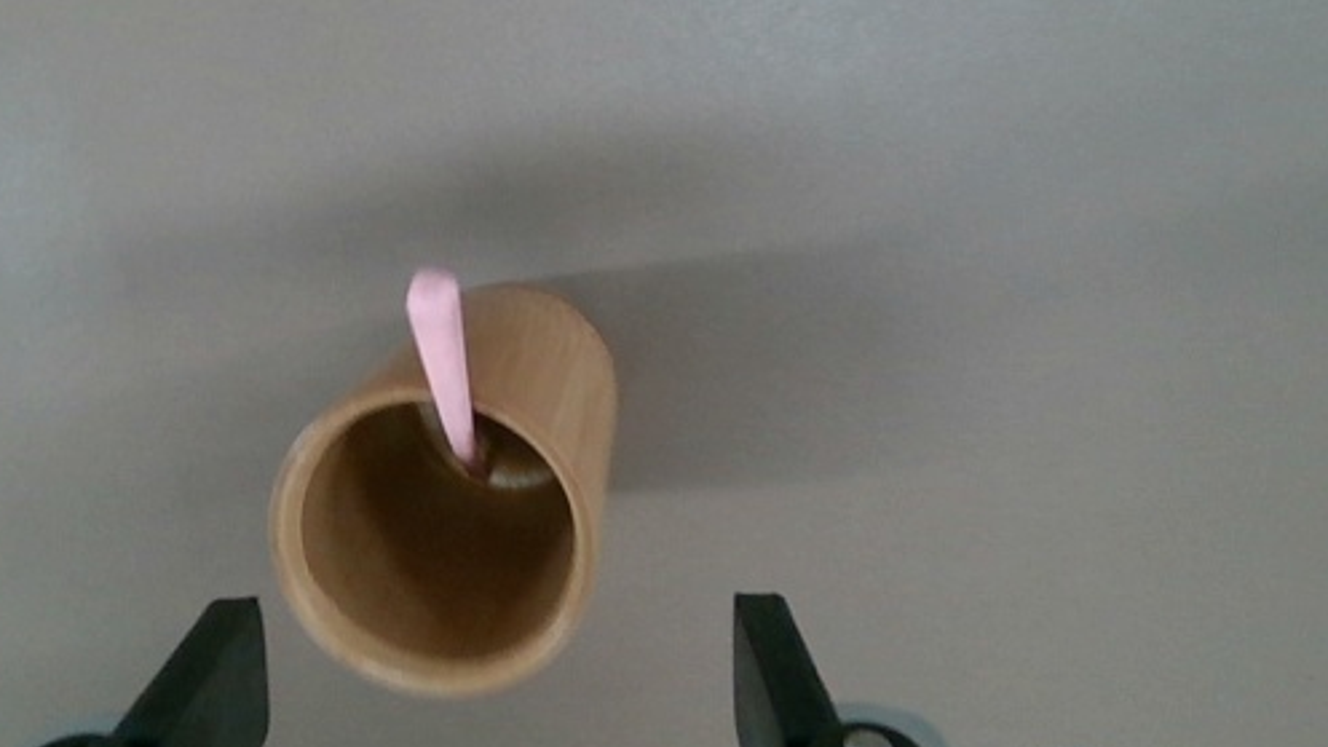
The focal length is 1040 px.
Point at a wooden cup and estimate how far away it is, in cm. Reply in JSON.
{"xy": [453, 528], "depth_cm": 34.8}
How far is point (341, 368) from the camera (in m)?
0.384
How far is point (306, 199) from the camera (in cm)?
37.4
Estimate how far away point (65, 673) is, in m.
0.419
